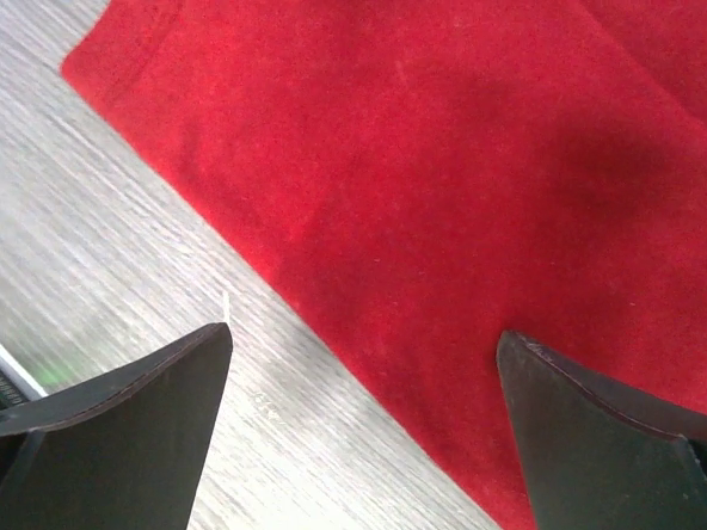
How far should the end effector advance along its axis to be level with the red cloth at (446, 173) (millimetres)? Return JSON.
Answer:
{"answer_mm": 40}
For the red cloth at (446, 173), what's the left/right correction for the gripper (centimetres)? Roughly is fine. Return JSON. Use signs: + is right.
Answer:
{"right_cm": 3}
